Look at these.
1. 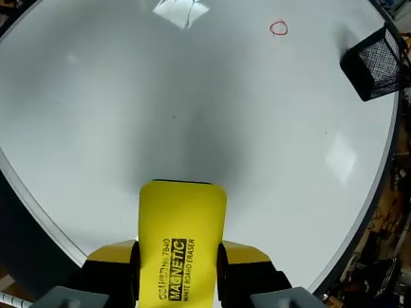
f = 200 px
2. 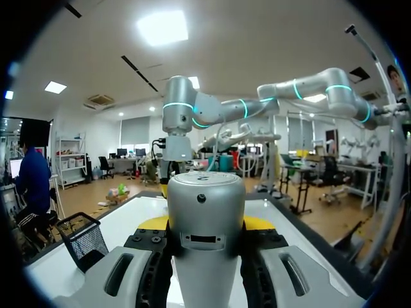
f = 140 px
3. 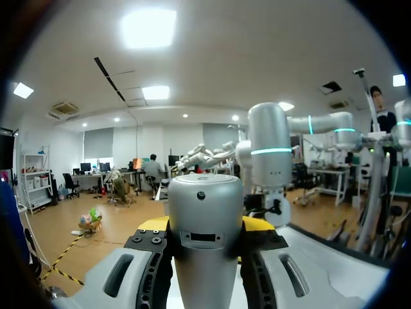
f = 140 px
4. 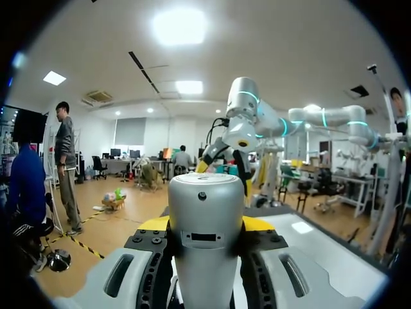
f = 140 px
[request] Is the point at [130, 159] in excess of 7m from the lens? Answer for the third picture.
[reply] No.
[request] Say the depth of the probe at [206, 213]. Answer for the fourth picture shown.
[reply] 0.069m.
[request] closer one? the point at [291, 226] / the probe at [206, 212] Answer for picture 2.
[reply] The probe at [206, 212].
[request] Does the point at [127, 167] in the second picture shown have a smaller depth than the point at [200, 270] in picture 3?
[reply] No.
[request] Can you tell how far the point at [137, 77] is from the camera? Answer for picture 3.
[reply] 1.928m.
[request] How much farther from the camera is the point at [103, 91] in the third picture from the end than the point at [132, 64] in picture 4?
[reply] 0.689m.
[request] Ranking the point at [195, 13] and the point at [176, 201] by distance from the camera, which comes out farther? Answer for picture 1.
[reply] The point at [195, 13].
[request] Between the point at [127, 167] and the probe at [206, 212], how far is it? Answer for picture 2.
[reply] 5.842m.
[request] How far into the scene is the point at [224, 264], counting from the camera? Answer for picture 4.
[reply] 0.070m.
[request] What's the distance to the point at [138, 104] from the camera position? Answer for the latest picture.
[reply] 3.585m.
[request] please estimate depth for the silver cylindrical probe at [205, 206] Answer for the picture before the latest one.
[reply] 0.070m.
